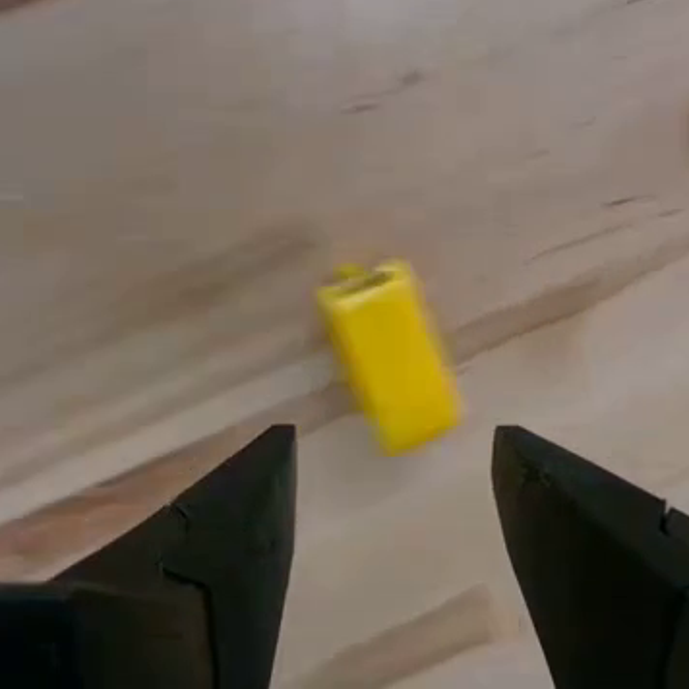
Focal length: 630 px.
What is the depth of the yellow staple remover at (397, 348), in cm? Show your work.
Physical span: about 2.0 cm
Endpoints: (343, 372), (436, 333)
Span in pixels = sqrt((436 - 343)^2 + (372 - 333)^2) = 101 px
Depth = focal length * physical span / span in pixels = 630 * 2.0 / 101 = 12.5 cm
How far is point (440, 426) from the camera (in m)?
0.131
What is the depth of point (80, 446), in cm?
13.6
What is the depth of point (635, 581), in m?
0.062
